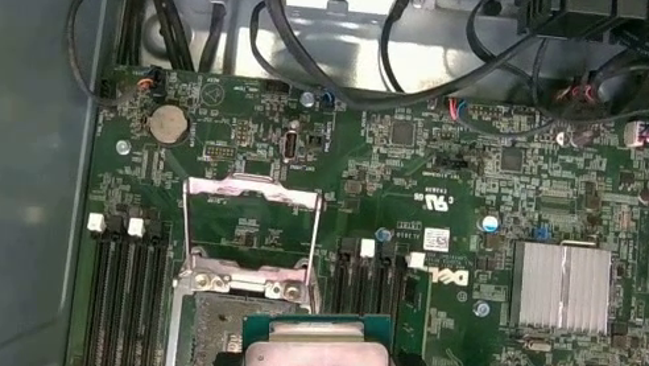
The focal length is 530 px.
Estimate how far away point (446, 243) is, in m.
0.270
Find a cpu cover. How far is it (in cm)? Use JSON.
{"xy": [252, 188], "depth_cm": 23.1}
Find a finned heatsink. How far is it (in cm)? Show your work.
Pixel: (563, 290)
Endpoints: (513, 284), (610, 291)
Size in pixels = sqrt((610 - 513)**2 + (291 - 284)**2) = 97 px
True size ~ 4.7 cm
Depth = focal length * true size / size in pixels = 530 * 4.7 / 97 = 25.7 cm
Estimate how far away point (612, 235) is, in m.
0.269
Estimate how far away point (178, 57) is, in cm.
29.1
